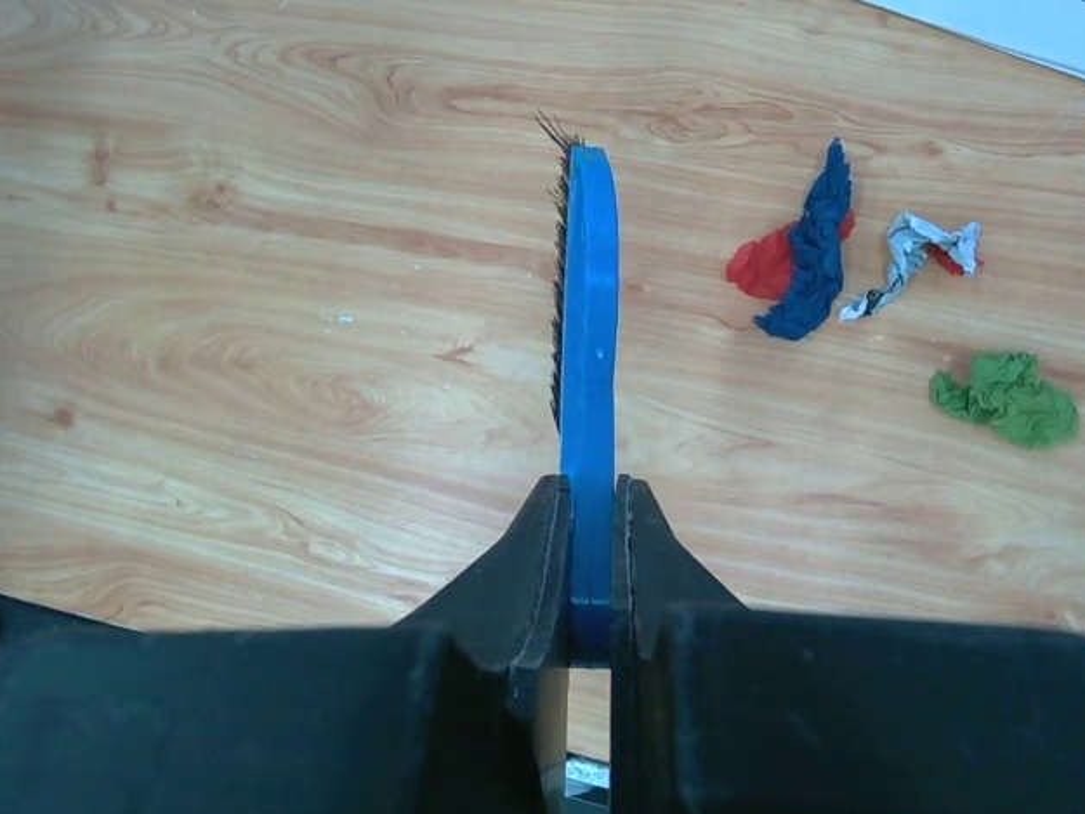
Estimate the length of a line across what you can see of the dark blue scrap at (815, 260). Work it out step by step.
Physical size ≈ 9.2 cm
Endpoints: (785, 337), (850, 174)
Size in pixels = √((850 − 785)² + (337 − 174)²) = 175 px
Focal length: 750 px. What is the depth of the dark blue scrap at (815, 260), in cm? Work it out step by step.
Distance from the camera = focal length × physical size / size in pixels = 750 × 9.2 / 175 = 39.4 cm
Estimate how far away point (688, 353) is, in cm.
42.0
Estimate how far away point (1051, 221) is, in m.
0.40
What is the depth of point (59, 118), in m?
0.50
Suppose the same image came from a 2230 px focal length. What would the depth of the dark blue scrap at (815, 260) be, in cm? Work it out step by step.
Distance from the camera = focal length × physical size / size in pixels = 2230 × 9.2 / 175 = 117.2 cm
